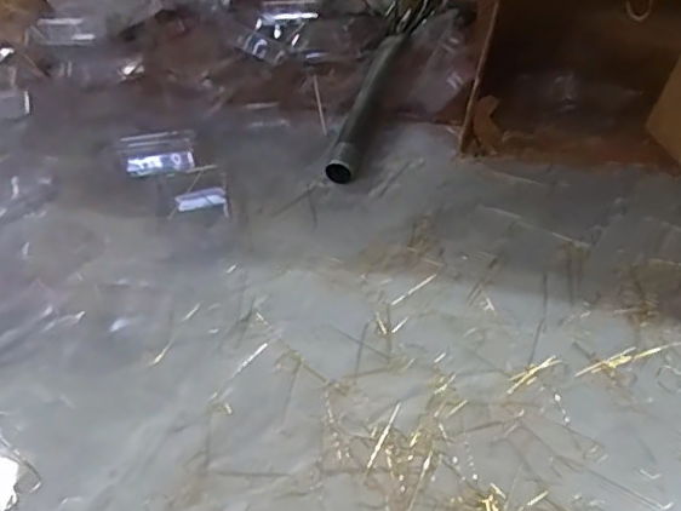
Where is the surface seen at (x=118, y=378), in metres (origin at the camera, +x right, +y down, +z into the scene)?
(-0.140, 0.078, 0.430)

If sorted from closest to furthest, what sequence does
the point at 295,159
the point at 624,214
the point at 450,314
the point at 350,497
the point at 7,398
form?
the point at 350,497
the point at 7,398
the point at 450,314
the point at 624,214
the point at 295,159

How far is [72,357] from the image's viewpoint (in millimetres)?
440

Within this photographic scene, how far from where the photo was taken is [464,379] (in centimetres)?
42.1

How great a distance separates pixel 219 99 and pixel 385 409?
364mm

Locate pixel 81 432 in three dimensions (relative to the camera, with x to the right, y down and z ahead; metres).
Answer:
(-0.152, 0.104, 0.400)

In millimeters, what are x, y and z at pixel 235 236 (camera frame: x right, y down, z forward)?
(-81, -15, 527)

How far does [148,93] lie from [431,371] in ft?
1.365

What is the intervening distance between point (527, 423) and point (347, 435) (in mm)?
106

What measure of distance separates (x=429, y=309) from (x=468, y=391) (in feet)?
0.239

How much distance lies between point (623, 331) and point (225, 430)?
26.4 cm

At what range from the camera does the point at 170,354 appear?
444mm

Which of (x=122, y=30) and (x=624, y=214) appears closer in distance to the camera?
(x=624, y=214)

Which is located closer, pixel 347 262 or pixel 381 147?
pixel 347 262

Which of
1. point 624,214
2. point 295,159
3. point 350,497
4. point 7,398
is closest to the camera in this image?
point 350,497

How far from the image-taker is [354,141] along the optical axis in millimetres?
598

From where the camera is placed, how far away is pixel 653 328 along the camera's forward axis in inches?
17.73

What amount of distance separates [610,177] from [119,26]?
46.0 cm

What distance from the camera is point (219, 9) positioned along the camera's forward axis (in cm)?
76.6

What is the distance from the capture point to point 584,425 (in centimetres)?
39.7

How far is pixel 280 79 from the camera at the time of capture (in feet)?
2.152

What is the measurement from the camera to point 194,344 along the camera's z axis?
449 mm

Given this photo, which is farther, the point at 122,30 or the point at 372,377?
the point at 122,30
